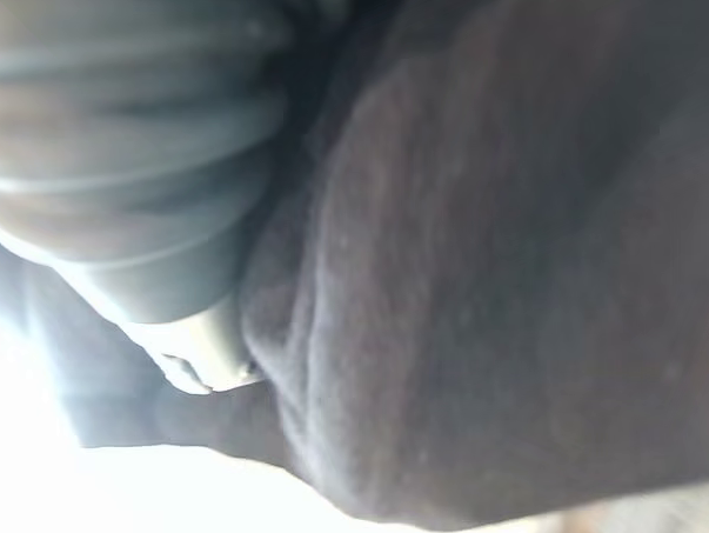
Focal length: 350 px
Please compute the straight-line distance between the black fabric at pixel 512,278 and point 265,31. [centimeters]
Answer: 6.4cm
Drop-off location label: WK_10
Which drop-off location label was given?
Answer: The drop-off location label is WK_10.
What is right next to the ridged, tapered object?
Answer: A large piece of dark fabric is right next to it, on its right.
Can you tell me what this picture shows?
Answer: It is a blurry close-up of dark, folded fabric beside a ridged, greyish tapered object, with very bright light at the lower left.
